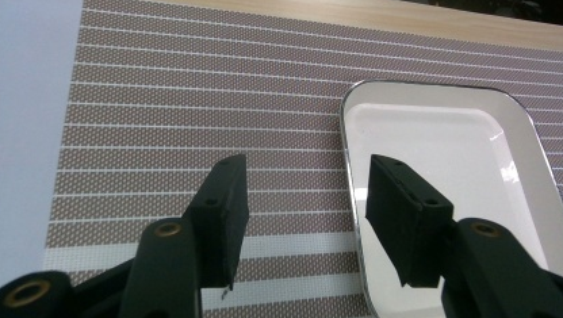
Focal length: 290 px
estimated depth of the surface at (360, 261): 6 inches
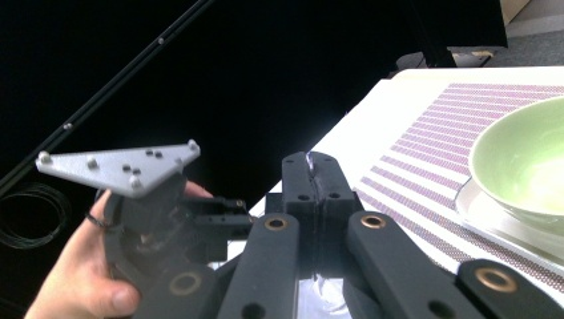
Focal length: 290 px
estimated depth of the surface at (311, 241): 3 inches
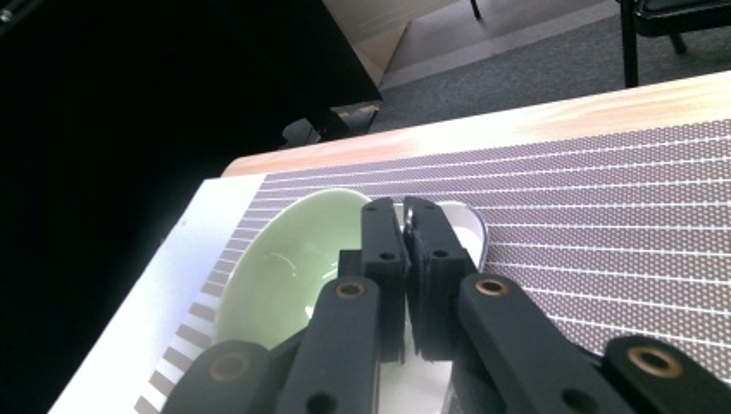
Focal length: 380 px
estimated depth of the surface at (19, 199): 38 inches
